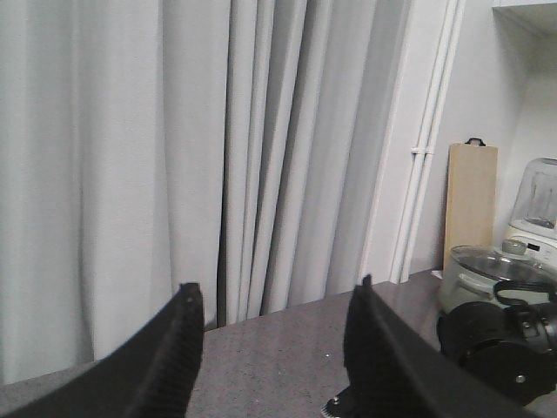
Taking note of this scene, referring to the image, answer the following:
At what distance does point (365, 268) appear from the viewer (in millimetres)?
1065

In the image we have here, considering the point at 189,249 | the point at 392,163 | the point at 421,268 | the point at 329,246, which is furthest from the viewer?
the point at 421,268

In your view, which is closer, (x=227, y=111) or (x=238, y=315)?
(x=227, y=111)

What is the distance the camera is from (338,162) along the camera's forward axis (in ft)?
2.999

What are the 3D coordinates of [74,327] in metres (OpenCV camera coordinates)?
(-0.290, 0.193, 0.614)

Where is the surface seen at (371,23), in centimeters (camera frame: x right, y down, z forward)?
(18.8, -34.2, 88.2)

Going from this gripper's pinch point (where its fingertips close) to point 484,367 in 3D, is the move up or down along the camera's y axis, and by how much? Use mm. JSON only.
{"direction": "down", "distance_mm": 85}

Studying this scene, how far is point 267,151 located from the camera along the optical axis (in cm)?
79.5

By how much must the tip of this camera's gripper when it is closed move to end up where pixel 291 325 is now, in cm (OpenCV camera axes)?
(2.5, 22.0, 69.7)

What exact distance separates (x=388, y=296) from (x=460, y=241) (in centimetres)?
36.1

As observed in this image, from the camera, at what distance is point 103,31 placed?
1.833 ft

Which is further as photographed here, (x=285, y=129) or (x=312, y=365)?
(x=285, y=129)

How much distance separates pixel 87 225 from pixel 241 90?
0.316 m

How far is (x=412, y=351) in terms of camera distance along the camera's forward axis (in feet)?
0.268

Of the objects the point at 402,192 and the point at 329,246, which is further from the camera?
the point at 402,192

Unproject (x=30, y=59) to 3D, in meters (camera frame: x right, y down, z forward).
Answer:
(-0.297, -0.158, 0.520)

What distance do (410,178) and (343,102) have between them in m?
0.326

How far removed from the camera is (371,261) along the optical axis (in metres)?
1.072

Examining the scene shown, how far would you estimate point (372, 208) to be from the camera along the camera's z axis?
1.031 metres

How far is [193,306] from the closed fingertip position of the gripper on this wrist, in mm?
29

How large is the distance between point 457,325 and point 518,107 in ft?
4.275

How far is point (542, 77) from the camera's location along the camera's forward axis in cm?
138.4

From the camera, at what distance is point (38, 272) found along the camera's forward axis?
0.555m

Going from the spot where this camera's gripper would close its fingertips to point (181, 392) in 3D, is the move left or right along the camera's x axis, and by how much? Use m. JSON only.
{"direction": "left", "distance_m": 0.020}

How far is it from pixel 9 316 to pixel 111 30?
385 mm

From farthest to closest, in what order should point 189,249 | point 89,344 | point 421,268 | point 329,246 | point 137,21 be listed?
point 421,268, point 329,246, point 189,249, point 89,344, point 137,21

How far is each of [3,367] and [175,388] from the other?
1.995 feet
